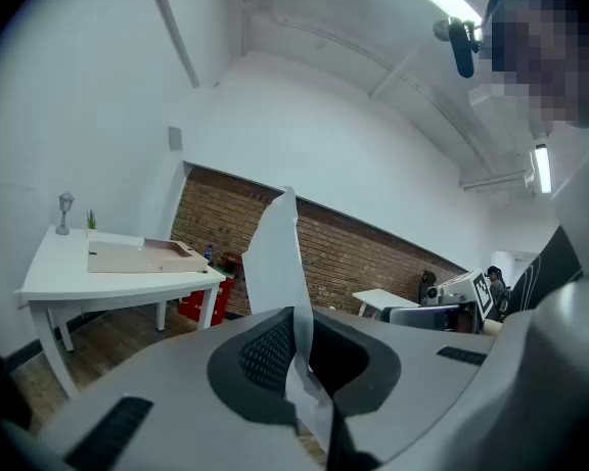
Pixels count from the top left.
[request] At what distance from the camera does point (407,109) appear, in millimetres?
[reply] Around 1328 millimetres.
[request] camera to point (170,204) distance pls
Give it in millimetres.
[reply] Depth: 1160 millimetres.
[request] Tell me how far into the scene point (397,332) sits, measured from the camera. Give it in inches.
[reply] About 2.4 inches.
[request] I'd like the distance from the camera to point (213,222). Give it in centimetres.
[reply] 133.6 centimetres or so.
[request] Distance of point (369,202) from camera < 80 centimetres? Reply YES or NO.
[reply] NO
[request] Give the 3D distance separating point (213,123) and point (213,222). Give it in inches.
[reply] Straight line: 36.7 inches.
